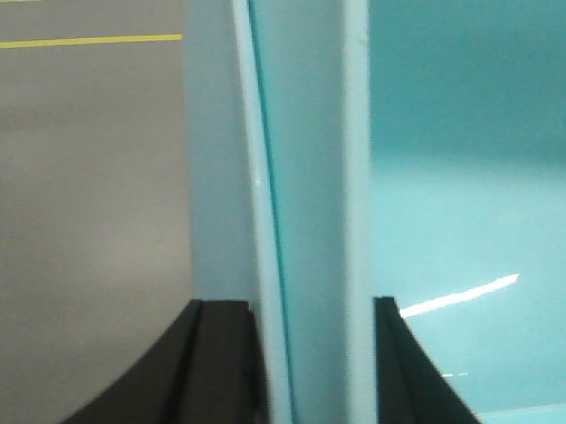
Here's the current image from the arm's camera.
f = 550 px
distance from camera to pixel x=168, y=355 (inches): 3.6
deeper of pixel x=1, y=352 and pixel x=498, y=327: pixel x=1, y=352
pixel x=136, y=368 z-depth (inches): 3.4
viewer distance to pixel x=252, y=296 (inches): 4.6
Distance (pixel x=168, y=355, pixel x=1, y=352) (inches): 49.8
distance pixel x=252, y=296 to pixel x=558, y=195 (inches): 6.6
